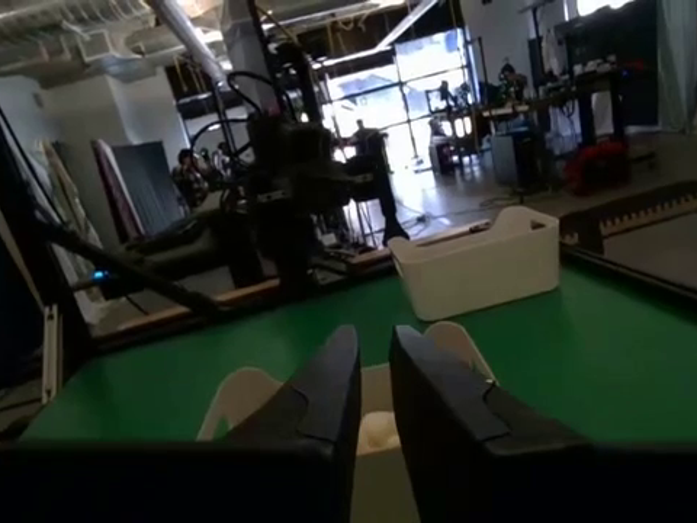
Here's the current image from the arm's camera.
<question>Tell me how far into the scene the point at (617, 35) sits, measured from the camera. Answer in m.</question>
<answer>4.3 m.</answer>
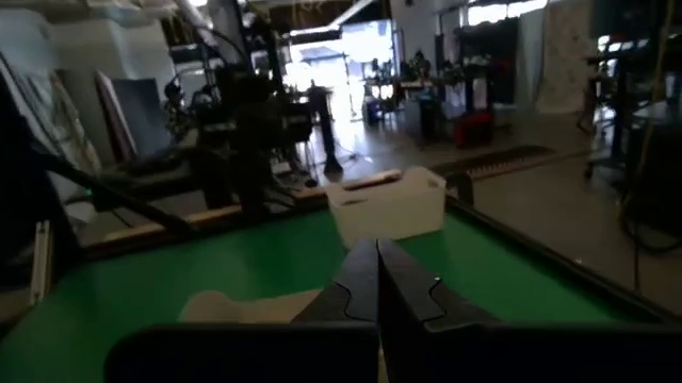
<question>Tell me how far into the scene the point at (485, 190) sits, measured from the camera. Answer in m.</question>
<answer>2.8 m.</answer>
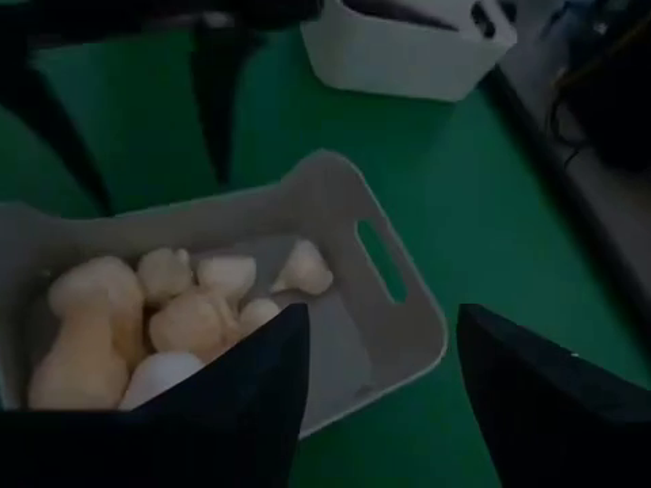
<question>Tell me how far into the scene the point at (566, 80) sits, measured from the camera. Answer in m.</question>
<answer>2.1 m.</answer>
